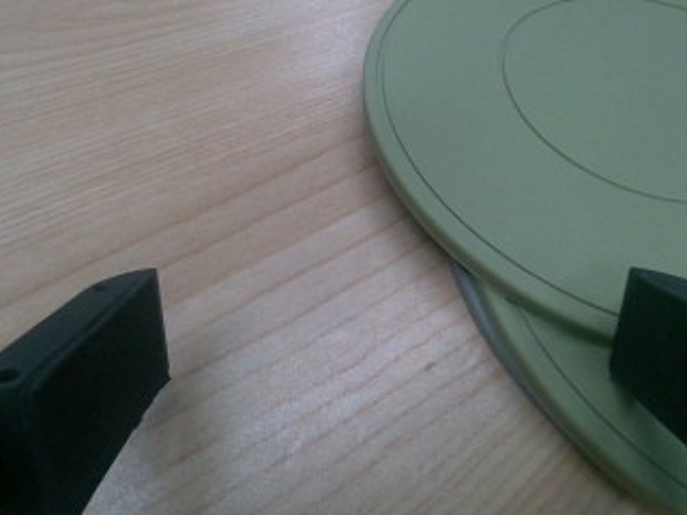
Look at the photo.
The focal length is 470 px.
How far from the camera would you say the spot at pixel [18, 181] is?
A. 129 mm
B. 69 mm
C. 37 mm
A. 129 mm
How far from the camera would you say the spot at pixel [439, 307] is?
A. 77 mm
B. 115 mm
B. 115 mm
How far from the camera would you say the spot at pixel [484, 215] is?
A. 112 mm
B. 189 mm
A. 112 mm
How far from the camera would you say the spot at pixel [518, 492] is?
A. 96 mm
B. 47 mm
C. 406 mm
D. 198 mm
A. 96 mm
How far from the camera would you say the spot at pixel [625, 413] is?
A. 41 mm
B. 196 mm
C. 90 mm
C. 90 mm
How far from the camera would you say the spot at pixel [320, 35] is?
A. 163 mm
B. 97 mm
A. 163 mm
